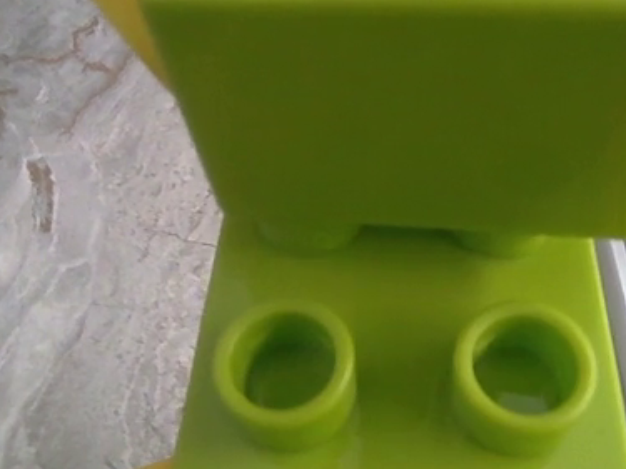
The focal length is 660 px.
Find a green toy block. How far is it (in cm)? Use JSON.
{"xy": [404, 443], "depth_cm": 5.1}
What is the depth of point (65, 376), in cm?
15.3
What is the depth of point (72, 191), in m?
0.180
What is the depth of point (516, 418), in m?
0.048
